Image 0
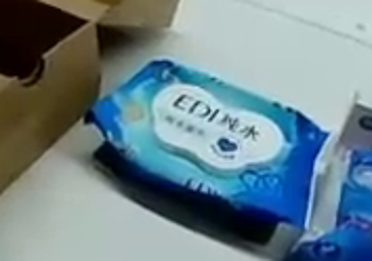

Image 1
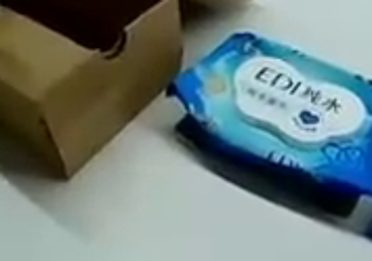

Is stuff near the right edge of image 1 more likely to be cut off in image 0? no
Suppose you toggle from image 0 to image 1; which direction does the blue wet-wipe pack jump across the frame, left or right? right
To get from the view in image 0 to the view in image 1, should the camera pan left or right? left
